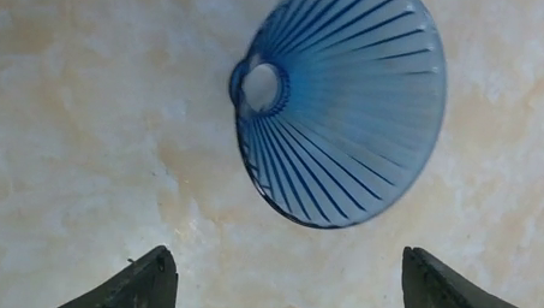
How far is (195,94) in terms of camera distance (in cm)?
24.6

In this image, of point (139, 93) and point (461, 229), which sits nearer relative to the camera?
point (139, 93)

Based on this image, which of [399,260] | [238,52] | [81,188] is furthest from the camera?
[399,260]

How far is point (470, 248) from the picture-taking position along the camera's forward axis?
0.367 meters

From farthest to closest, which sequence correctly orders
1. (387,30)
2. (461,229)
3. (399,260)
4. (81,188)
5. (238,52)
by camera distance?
(461,229), (399,260), (238,52), (81,188), (387,30)

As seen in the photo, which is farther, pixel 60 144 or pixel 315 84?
pixel 315 84

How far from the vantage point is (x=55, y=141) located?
0.220 meters

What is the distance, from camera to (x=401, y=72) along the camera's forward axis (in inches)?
8.50

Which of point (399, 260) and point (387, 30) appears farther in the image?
point (399, 260)

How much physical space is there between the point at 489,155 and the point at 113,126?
0.835ft

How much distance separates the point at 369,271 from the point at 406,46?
0.163 m

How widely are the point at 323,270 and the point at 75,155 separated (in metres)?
0.155

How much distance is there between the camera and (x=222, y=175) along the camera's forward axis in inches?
10.27

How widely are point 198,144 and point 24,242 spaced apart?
87mm

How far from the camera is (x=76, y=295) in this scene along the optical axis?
23.5 cm

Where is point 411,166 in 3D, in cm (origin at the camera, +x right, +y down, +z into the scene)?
(5.8, 0.5, 21.6)

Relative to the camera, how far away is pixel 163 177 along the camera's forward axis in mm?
246

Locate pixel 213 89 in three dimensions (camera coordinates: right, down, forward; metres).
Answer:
(-0.028, -0.030, 0.250)

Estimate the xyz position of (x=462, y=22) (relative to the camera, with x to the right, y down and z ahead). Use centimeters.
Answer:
(11.7, -8.0, 32.0)

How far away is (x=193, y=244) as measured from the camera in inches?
10.25

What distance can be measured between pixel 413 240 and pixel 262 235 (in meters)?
0.115

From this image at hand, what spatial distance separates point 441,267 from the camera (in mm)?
124

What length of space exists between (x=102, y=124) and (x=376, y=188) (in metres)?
0.121
